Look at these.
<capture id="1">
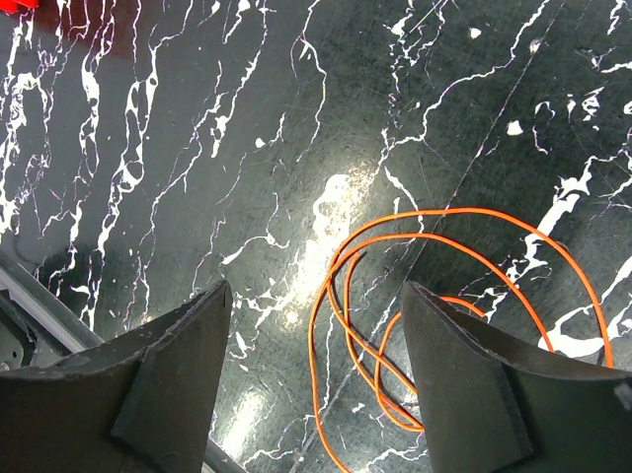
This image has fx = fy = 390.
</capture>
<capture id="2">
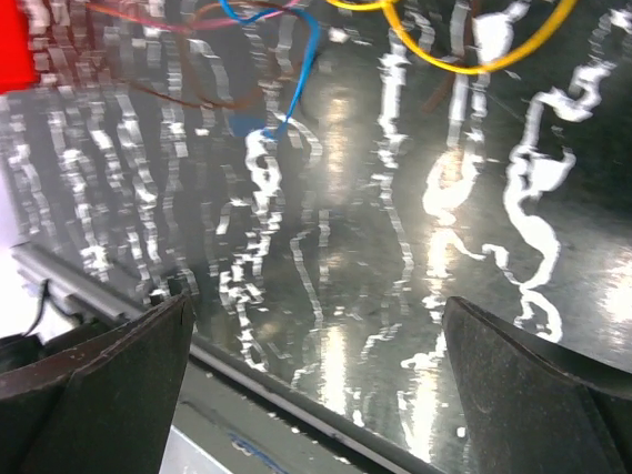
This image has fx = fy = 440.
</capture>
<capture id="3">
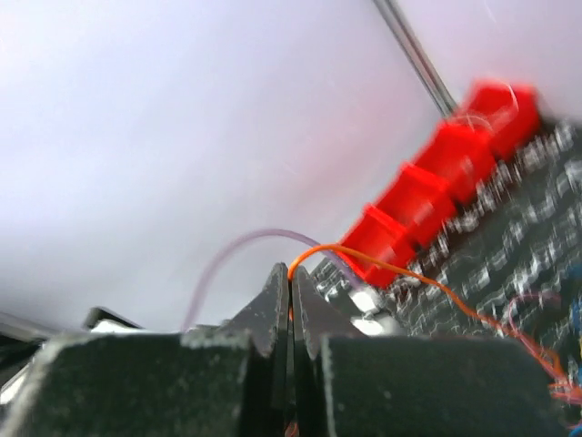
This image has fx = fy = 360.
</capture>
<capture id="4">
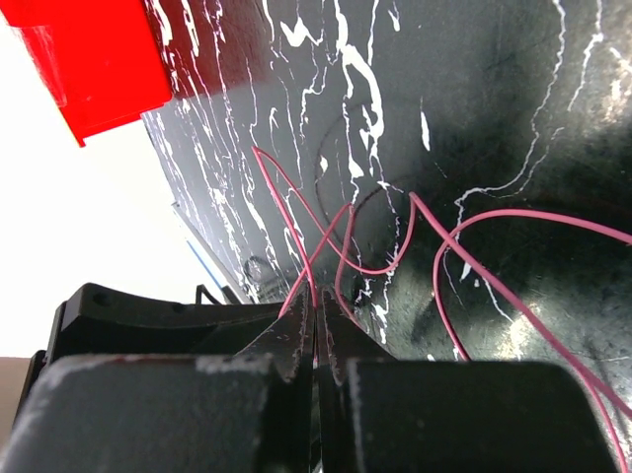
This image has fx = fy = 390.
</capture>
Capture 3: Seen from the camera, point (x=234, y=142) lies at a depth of seventy-seven centimetres.
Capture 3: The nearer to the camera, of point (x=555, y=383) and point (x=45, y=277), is point (x=555, y=383).
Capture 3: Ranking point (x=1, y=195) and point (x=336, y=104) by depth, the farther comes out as point (x=336, y=104).
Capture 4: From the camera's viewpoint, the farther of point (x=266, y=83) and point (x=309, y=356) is point (x=266, y=83).
